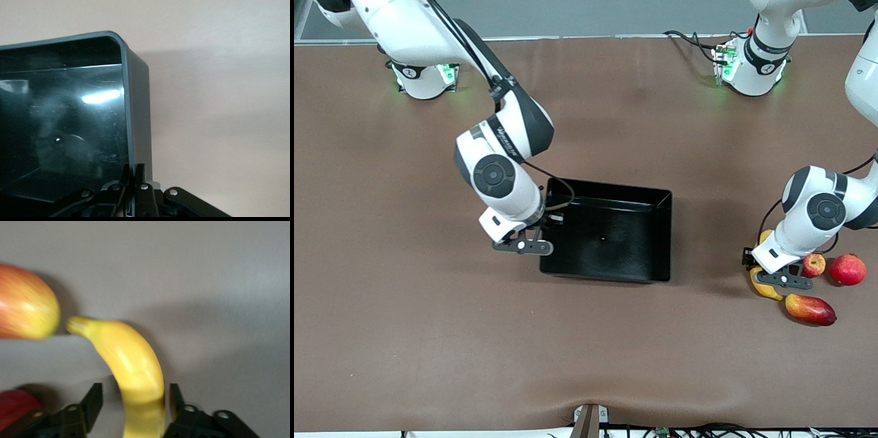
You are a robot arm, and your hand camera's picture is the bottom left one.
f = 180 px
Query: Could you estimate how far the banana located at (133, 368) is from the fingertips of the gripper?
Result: The straight-line distance between the gripper tips and the banana located at (133, 368) is 45 millimeters.
